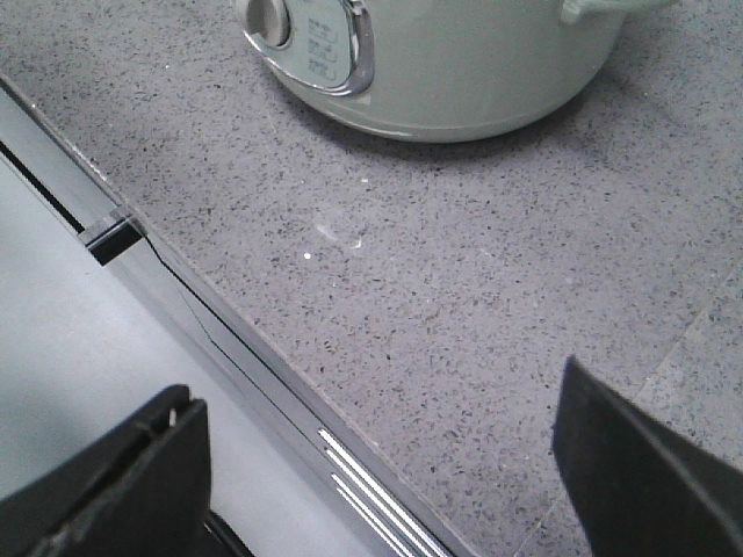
### Going 130 mm along the direction the fingers point: short of the pot at 466,59 still? Return JSON.
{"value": true}

### Relative to my gripper, is the pot at 466,59 on the left or the right? Return JSON.
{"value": "right"}

### wrist view, fingers at the pot at 466,59, up or down? Return JSON.
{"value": "up"}

